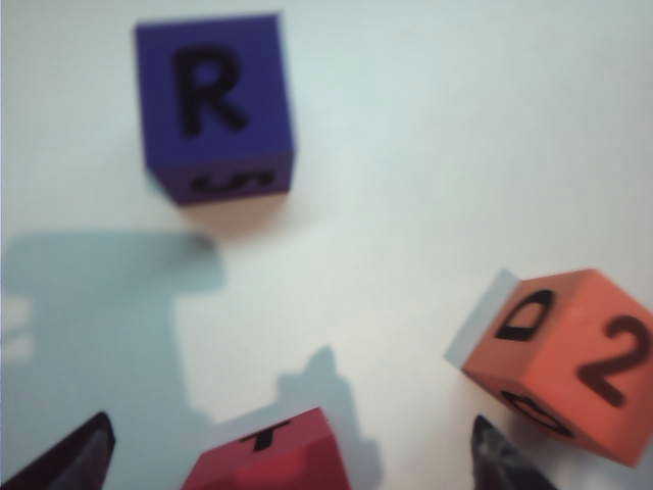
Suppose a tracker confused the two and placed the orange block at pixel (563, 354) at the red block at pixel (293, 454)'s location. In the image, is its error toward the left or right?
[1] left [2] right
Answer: [1]
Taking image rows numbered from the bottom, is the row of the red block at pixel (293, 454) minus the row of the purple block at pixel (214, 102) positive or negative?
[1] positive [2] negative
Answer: [2]
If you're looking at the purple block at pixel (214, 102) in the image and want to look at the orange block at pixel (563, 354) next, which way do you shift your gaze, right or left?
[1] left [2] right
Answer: [2]
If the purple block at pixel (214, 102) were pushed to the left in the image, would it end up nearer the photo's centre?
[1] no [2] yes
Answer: [1]
